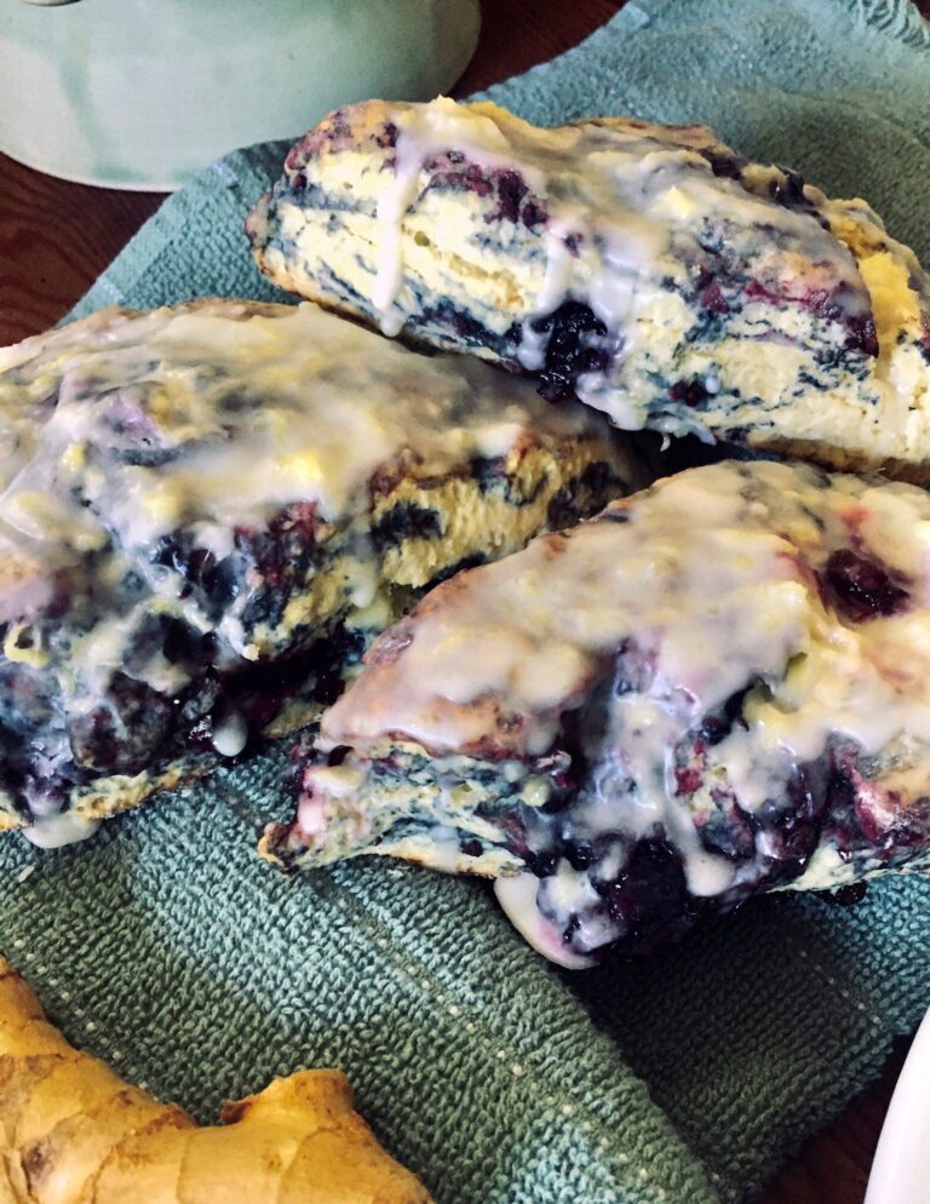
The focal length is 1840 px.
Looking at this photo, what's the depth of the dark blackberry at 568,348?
10.8 inches
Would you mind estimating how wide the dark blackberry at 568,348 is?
0.5 inches
